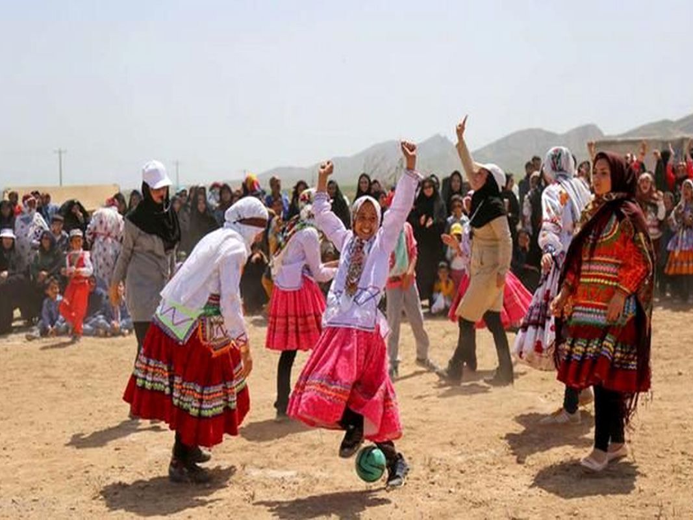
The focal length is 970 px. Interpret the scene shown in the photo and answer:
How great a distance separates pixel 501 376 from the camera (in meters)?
8.89

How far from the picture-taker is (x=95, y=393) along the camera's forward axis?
9.74 meters

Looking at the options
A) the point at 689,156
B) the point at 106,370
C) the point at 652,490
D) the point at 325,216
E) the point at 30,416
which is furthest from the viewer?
the point at 689,156

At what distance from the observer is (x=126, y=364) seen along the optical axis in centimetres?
1116

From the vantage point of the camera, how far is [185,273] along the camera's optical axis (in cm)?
605

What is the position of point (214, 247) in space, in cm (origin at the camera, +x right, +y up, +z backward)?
(-81, 8, -599)

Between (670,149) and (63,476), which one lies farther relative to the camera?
(670,149)

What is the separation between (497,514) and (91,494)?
2592 mm

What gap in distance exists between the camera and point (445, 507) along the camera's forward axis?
559 centimetres

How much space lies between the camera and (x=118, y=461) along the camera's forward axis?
700 centimetres

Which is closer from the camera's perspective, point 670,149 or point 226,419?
point 226,419

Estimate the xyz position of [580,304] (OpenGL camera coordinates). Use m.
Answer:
(1.44, -0.27, -5.98)

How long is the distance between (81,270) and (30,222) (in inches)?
99.8

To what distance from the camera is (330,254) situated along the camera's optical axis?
12071mm

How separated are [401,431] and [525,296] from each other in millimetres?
4131

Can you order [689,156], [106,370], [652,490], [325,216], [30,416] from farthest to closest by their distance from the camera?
[689,156] > [106,370] > [30,416] > [325,216] > [652,490]

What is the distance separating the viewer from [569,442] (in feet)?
22.4

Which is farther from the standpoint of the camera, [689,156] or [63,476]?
[689,156]

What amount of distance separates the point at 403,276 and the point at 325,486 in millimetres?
3615

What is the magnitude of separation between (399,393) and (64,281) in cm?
705

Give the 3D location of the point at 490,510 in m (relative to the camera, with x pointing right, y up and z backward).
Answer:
(0.82, -1.42, -5.50)

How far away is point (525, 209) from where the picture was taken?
48.9 ft

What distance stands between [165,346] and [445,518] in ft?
6.78
